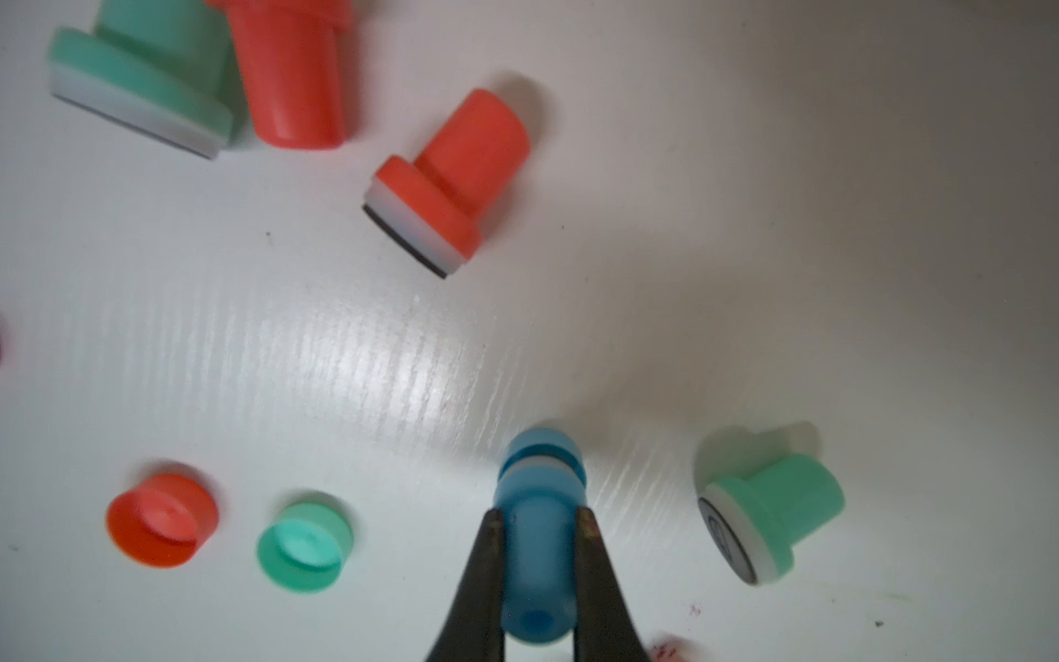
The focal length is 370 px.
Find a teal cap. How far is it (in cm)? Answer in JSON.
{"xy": [306, 543], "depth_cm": 11.8}
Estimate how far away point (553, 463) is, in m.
0.10
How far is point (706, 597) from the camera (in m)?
0.13
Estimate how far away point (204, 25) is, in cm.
7.6
